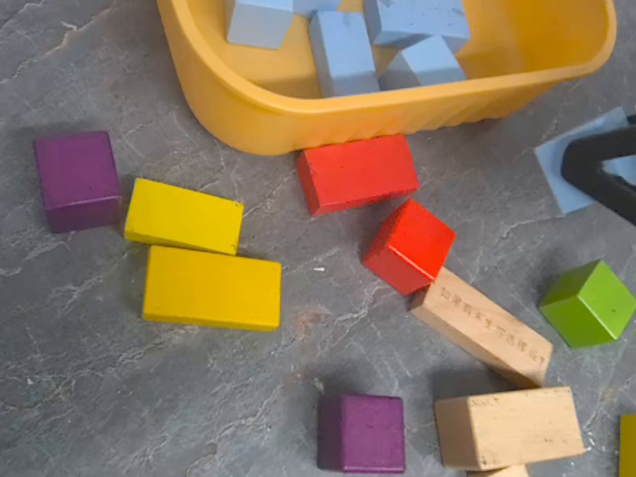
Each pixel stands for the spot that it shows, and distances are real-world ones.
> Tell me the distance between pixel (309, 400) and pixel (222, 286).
6.4 cm.
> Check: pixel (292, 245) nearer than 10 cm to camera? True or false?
False.
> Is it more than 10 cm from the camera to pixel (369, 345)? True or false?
True.
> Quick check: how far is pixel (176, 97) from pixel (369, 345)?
15.1 cm.
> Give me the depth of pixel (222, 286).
23.8 cm.
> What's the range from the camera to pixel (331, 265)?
27.5 cm.
